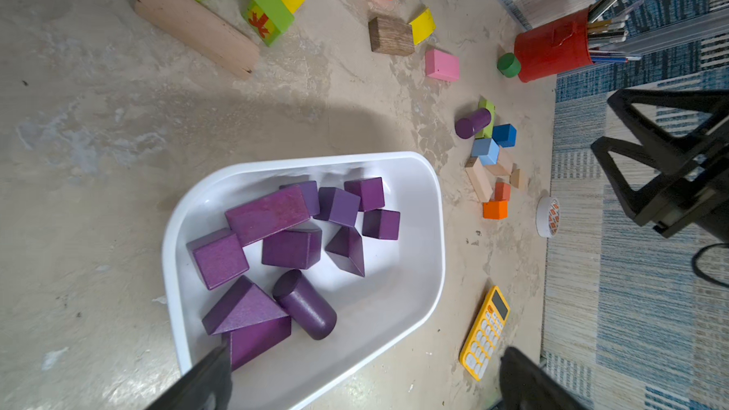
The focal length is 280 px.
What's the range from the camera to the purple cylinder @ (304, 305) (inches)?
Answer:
9.0 inches
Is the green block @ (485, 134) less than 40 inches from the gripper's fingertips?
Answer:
yep
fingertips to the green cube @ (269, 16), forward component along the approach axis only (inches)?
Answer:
7.3 inches
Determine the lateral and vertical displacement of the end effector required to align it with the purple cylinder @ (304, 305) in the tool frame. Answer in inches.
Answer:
left by 2.0 inches; down by 3.4 inches
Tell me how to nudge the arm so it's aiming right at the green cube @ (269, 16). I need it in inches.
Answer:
left by 2.9 inches; up by 4.4 inches
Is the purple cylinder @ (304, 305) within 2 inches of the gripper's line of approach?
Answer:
nope
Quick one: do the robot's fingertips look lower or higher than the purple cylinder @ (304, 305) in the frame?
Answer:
lower
